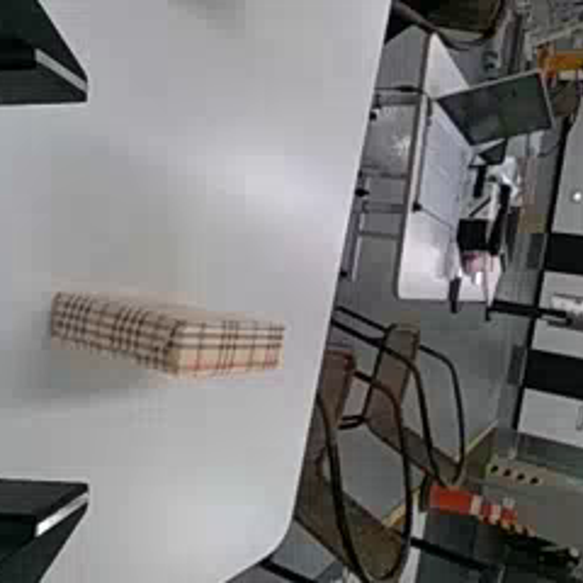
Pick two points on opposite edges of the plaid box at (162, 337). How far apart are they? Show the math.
Physical span ≈ 14.5 cm
Edges: (51, 318), (283, 358)
Span in pixels = √((283 - 51)² + (358 - 318)²) = 235 px
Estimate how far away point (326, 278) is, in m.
0.633
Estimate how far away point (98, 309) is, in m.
0.298
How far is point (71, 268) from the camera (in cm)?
32.3
